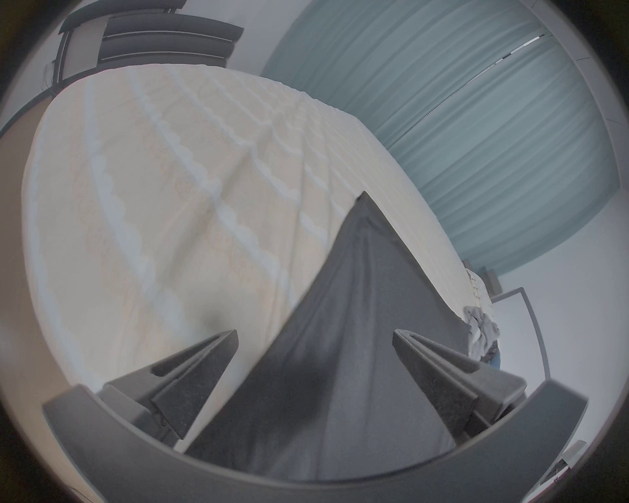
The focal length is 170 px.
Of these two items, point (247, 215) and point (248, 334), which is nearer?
point (248, 334)

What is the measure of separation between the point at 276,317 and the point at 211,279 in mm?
55

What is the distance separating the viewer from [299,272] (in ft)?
0.500

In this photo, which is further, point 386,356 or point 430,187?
point 430,187

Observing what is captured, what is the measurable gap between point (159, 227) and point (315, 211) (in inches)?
6.34

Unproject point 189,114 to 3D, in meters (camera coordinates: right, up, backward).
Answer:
(-0.157, 0.174, -0.146)

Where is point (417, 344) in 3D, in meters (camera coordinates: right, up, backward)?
(0.051, -0.045, -0.068)

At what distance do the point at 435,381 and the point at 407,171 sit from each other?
5.223ft

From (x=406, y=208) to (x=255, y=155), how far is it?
51.7cm

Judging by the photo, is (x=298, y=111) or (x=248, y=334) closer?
(x=248, y=334)

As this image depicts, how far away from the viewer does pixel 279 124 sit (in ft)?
0.838

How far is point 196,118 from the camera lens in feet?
0.495

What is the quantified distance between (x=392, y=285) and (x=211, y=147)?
0.291 metres

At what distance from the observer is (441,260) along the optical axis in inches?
22.57

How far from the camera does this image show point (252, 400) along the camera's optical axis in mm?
82

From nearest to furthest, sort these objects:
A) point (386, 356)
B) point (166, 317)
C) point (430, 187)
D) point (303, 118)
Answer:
point (166, 317) → point (386, 356) → point (303, 118) → point (430, 187)

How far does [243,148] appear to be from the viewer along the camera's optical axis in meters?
0.174

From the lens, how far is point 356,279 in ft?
0.615

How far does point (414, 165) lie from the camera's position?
1193 millimetres

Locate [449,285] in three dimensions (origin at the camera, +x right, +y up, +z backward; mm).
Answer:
(504, -123, -515)

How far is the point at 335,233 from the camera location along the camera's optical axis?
8.26 inches

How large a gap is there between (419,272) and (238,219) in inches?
14.08

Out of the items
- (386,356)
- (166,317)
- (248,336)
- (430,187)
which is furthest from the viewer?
(430,187)
